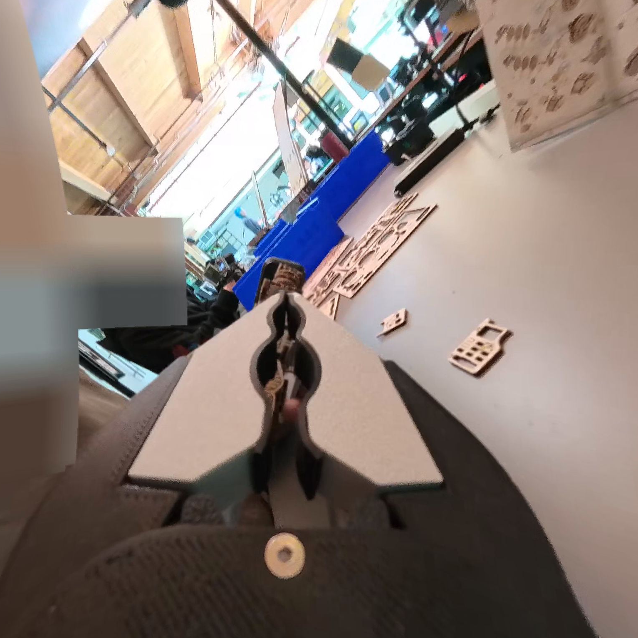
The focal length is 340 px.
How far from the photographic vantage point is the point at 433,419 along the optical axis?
7.9 cm

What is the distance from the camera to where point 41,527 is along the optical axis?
5.2 centimetres

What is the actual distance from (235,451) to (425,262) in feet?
1.110

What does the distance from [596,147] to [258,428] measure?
0.347m

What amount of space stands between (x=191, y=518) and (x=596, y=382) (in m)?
0.173

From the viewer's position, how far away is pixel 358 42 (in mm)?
5101

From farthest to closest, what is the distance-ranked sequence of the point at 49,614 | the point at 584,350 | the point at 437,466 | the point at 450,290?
the point at 450,290
the point at 584,350
the point at 437,466
the point at 49,614

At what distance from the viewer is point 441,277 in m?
0.323

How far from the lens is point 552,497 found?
0.137 metres

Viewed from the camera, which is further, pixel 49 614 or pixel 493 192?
pixel 493 192

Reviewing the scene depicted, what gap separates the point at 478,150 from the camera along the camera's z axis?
497 millimetres

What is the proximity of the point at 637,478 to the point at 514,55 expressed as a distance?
378 millimetres

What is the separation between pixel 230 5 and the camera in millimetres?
1555

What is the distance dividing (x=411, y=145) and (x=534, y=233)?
0.630 metres

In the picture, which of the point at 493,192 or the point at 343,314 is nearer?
the point at 493,192

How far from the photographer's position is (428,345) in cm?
26.1

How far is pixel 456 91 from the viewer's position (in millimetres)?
2303

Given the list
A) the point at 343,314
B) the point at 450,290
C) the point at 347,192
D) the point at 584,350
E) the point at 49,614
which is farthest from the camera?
the point at 347,192

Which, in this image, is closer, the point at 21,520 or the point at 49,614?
the point at 49,614

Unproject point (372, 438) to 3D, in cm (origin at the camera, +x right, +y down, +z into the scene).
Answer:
(1.1, 2.6, 7.3)

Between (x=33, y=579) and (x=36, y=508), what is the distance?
0.215 metres

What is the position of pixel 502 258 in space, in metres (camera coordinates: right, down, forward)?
(0.137, -0.045, 0.271)

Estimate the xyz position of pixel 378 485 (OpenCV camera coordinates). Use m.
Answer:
(0.011, 0.032, 0.064)
